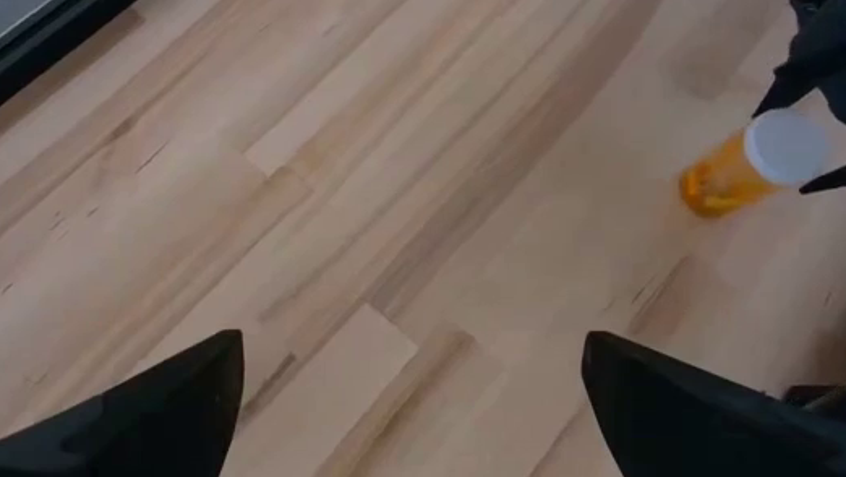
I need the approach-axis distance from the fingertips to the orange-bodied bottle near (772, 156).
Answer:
19.0 centimeters.
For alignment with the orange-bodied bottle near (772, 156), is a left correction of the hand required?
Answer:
Nope.
